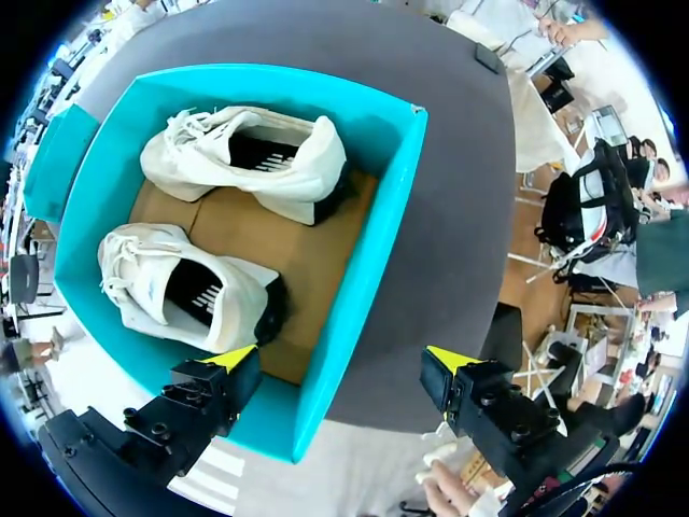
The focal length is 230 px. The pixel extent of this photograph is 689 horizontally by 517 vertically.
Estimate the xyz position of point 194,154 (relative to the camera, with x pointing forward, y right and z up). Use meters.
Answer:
(0.150, -0.129, 0.095)

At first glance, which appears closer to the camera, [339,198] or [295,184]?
[295,184]

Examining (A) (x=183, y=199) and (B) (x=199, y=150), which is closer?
(B) (x=199, y=150)

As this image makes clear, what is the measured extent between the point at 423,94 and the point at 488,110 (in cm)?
15.6

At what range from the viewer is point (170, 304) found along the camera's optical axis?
0.642 ft

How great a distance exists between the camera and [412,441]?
27.1 centimetres

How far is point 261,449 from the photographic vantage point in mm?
121

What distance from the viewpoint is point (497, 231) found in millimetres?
297

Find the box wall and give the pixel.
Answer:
[371,247]

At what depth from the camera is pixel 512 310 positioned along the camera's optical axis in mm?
624

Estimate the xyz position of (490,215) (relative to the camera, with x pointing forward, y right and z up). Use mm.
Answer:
(297, 231, 75)

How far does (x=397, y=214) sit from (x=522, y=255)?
1477mm

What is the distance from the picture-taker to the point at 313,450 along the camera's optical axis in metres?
0.257

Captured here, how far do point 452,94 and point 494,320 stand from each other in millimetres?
667

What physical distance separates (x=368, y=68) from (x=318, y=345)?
0.447 metres

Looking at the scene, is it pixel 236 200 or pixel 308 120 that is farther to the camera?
pixel 236 200

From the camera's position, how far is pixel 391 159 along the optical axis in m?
0.219

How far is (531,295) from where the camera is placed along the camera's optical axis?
1.121m
